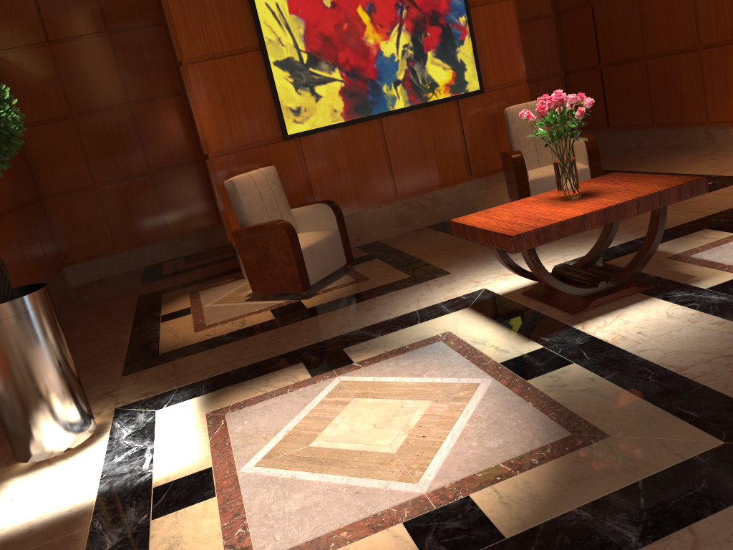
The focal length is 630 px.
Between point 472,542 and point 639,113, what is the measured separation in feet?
23.0

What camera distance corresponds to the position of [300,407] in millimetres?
2976

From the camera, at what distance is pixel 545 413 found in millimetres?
2442

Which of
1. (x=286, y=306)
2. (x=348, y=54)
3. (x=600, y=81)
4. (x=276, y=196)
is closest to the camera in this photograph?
(x=286, y=306)

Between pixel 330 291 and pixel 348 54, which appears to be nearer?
pixel 330 291

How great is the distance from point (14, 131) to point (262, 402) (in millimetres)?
1720

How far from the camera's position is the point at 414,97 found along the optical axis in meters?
5.91

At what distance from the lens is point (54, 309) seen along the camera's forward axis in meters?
3.13

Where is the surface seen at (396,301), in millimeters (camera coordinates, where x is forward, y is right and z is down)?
(4188, 201, 340)

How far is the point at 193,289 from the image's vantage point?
5853 millimetres

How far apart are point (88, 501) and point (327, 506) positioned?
1077 millimetres

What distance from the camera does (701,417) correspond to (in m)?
2.20

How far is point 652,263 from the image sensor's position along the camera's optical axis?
12.4 feet

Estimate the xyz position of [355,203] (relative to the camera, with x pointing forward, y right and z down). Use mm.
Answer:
(5960, -104, -438)

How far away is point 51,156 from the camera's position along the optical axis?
711 cm

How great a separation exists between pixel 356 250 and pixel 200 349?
84.3 inches

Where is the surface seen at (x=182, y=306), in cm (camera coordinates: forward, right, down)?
(535, -156, 48)

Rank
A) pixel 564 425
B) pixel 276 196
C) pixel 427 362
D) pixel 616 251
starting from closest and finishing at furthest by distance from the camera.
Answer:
pixel 564 425 → pixel 427 362 → pixel 616 251 → pixel 276 196

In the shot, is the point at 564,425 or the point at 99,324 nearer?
the point at 564,425

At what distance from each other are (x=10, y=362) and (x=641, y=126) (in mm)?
7229

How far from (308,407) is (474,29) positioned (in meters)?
4.39

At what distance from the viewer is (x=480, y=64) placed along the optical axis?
241 inches
